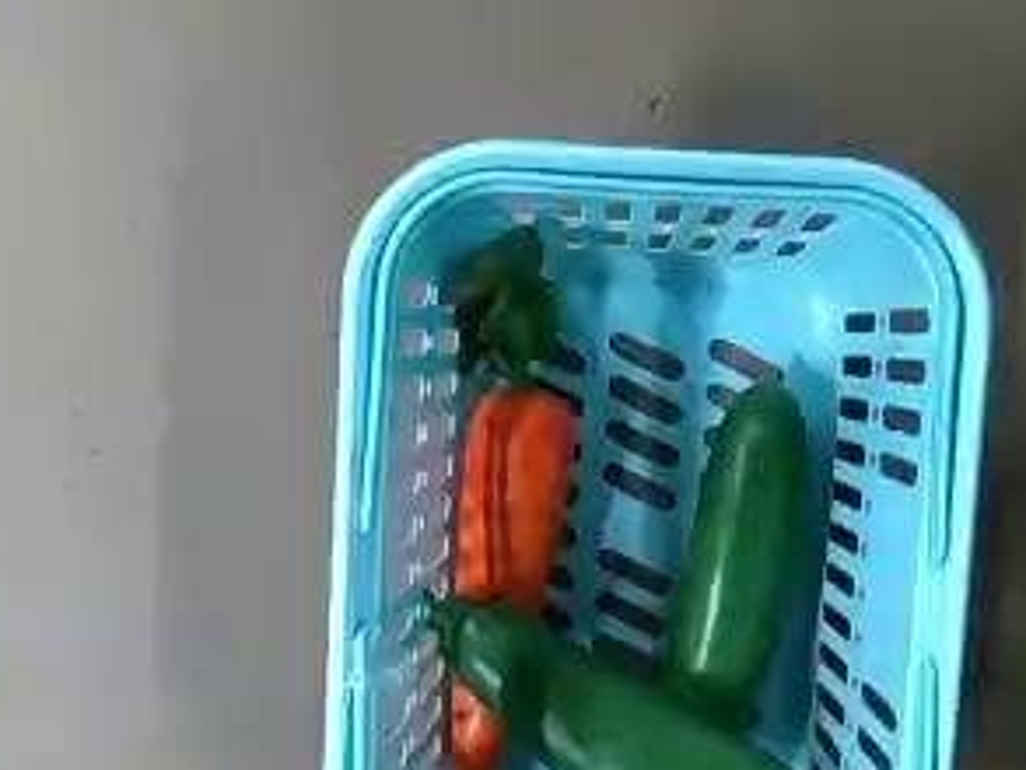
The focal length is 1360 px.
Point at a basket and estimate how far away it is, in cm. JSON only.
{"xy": [712, 271], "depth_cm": 56.2}
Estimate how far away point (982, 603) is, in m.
0.577
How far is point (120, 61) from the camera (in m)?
0.559
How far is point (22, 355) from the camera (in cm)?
57.3
